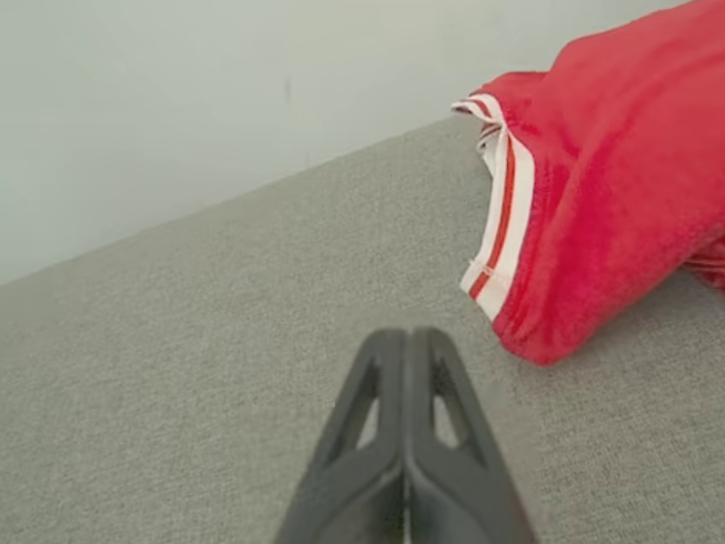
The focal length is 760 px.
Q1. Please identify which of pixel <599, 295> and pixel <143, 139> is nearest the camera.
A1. pixel <599, 295>

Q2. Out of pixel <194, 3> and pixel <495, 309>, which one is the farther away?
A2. pixel <194, 3>

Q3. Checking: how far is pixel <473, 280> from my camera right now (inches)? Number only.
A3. 9.8

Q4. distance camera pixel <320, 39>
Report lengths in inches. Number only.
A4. 23.4

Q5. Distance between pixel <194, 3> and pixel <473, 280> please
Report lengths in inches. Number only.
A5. 16.6

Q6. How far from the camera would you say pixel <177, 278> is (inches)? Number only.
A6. 16.6

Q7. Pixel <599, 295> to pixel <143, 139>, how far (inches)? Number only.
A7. 19.5

